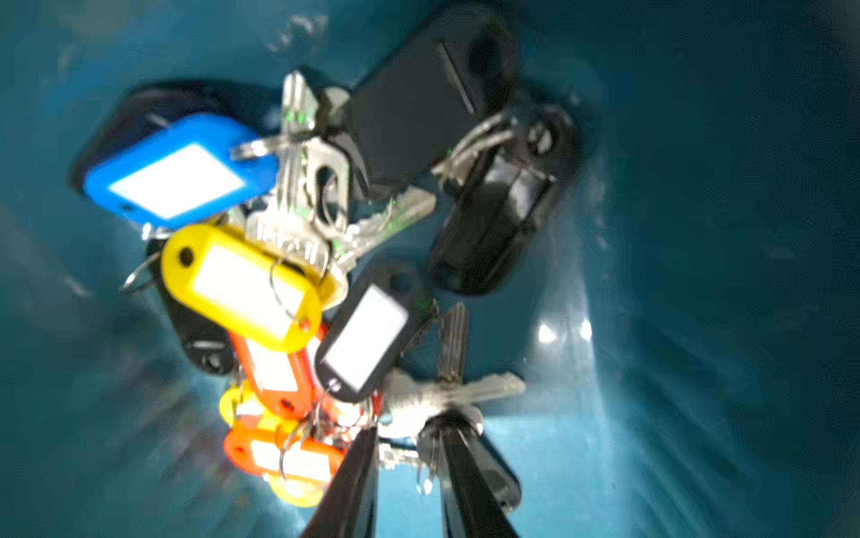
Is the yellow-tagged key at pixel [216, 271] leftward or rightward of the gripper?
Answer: Left
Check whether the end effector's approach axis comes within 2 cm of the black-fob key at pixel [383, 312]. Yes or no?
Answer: No
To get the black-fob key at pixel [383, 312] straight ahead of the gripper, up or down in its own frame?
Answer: Up
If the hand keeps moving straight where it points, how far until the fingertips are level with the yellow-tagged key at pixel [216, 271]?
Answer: 1.0 cm
